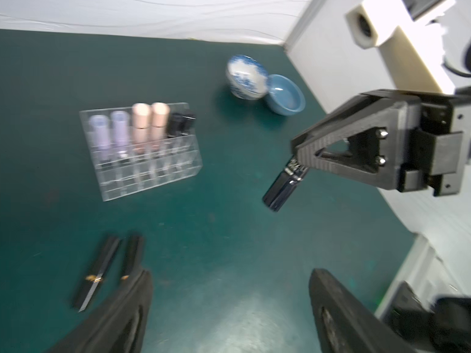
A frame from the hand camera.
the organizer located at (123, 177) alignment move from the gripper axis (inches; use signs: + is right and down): [-6.4, 2.7]
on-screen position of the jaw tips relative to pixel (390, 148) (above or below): below
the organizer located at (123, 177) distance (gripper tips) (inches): 10.8
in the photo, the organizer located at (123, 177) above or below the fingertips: above
